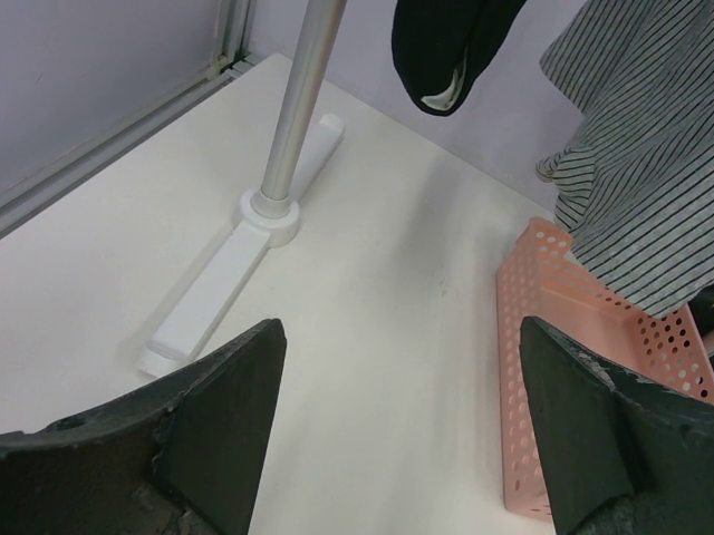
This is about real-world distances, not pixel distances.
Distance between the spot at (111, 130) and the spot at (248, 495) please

50.7 cm.

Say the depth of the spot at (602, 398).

8.2 cm.

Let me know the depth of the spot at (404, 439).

38.7 cm.

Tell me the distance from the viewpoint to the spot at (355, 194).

55.0 cm.

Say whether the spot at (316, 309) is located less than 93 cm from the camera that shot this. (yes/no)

Yes.

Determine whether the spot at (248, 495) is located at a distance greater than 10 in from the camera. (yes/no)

No.

